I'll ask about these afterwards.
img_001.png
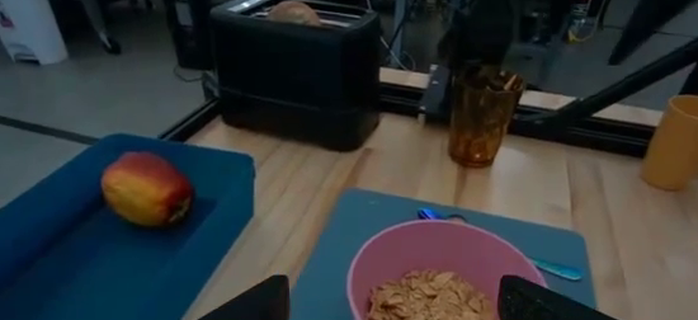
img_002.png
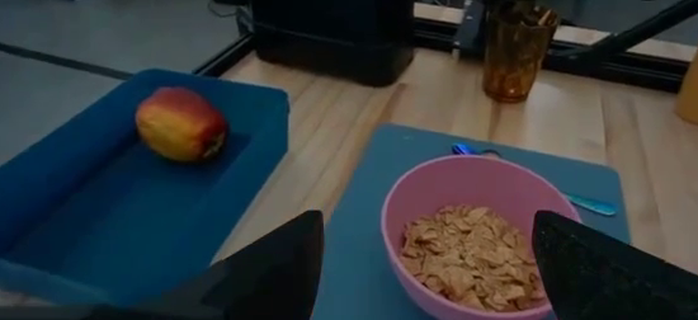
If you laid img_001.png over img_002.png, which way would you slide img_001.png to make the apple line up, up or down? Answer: Up.
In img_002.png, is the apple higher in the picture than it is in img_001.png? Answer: Yes.
